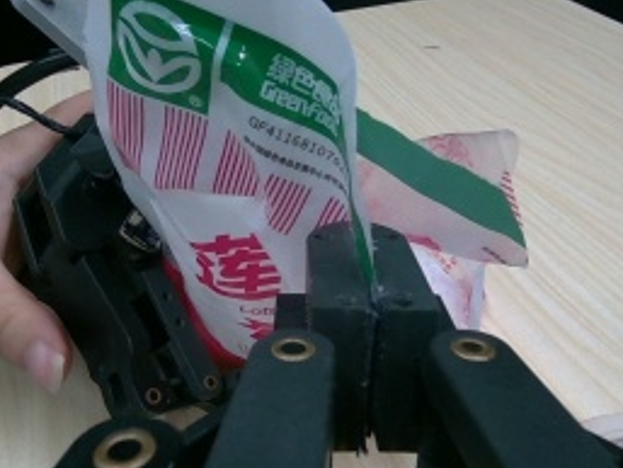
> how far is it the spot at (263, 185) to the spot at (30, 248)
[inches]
Straight line: 4.5 inches.
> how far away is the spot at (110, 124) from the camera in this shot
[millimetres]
It's about 108 millimetres away.
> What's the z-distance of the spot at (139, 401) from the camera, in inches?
6.9 inches from the camera.
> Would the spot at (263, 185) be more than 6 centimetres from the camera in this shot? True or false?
True
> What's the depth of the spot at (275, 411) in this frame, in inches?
2.4 inches, roughly.
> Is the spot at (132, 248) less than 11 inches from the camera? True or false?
True
